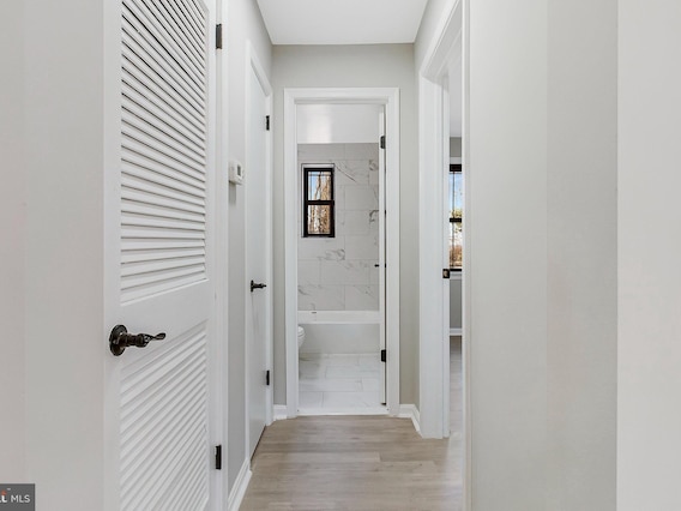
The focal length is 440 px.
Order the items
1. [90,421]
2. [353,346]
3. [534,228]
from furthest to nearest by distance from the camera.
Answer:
1. [353,346]
2. [534,228]
3. [90,421]

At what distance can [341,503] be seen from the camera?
198cm

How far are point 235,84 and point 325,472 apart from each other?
1950 mm

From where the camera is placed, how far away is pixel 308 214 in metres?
5.48

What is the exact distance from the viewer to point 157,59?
111 cm

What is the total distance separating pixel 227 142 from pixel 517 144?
113 centimetres

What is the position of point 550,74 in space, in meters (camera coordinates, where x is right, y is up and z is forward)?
(0.48, 0.41, 1.00)

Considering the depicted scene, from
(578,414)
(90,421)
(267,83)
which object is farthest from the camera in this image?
(267,83)

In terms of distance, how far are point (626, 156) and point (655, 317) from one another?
282 millimetres

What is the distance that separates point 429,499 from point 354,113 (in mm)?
3420

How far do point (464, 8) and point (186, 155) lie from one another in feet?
3.84

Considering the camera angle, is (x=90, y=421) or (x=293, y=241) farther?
(x=293, y=241)

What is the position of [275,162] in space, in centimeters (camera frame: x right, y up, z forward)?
(-45, 63, 296)

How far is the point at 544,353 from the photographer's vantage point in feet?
3.46

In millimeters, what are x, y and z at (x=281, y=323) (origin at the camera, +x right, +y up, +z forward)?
(-409, -465, 2990)

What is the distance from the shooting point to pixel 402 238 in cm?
297

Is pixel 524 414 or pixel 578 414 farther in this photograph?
pixel 524 414

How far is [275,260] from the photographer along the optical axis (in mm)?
2974

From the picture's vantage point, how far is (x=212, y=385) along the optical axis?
1615 mm

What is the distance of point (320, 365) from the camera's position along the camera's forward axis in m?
4.25

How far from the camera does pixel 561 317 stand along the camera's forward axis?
3.17ft

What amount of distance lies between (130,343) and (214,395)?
33.2 inches

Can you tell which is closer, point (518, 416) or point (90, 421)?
point (90, 421)
